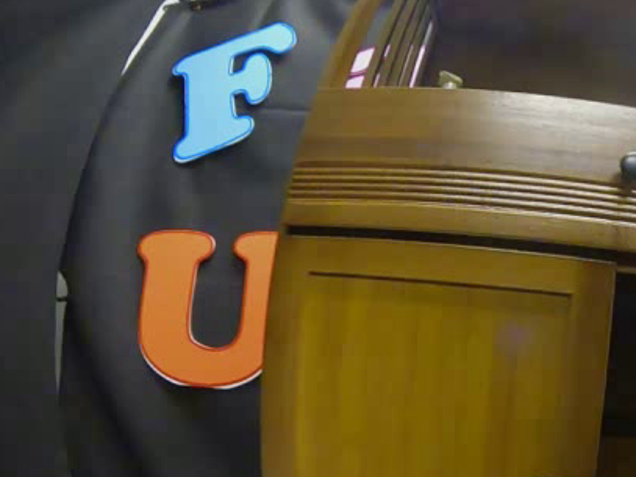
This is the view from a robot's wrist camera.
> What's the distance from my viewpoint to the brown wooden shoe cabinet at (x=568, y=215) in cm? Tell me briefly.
It's about 33.3 centimetres away.
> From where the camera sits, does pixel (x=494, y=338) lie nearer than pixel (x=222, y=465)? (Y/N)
Y
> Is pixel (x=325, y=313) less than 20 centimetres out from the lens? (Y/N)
N
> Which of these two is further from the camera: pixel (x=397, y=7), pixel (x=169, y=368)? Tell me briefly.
I think pixel (x=169, y=368).
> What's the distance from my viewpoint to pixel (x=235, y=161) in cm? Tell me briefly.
Approximately 88.0 centimetres.
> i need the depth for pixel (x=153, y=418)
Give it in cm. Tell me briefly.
About 79.5 centimetres.
